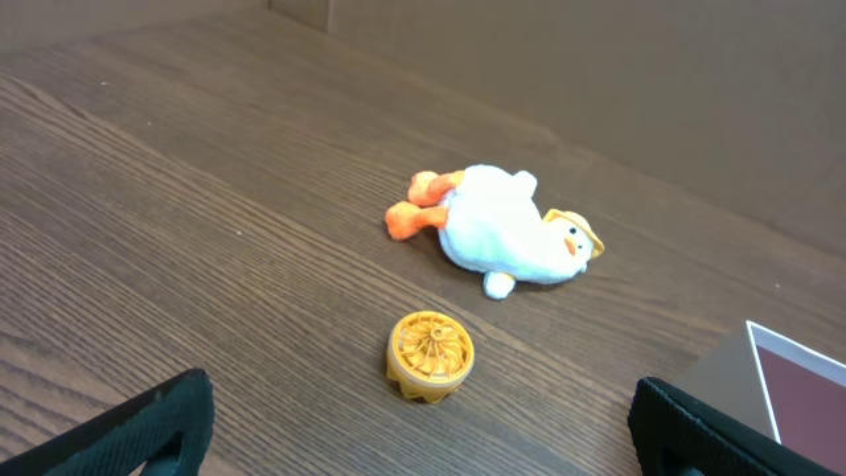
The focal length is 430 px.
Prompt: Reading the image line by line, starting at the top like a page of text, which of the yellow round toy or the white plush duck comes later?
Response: The yellow round toy

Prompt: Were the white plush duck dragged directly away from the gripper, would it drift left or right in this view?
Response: Right

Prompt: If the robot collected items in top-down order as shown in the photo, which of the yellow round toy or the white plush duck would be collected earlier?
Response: The white plush duck

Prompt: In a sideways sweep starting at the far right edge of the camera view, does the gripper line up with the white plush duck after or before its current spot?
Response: Before

